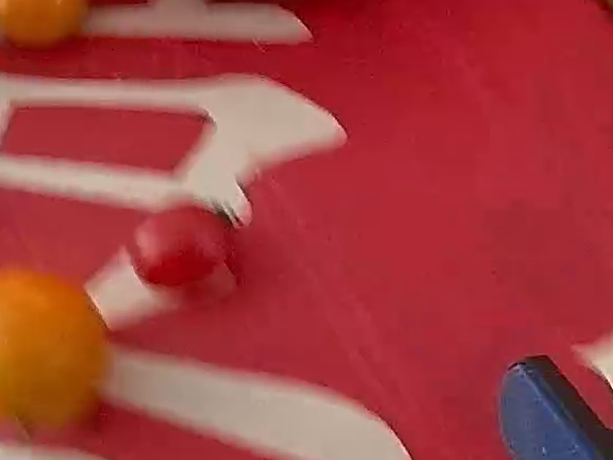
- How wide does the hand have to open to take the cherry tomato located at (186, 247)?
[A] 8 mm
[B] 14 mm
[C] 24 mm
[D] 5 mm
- [C]
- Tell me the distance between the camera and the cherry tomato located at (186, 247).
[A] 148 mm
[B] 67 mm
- [A]
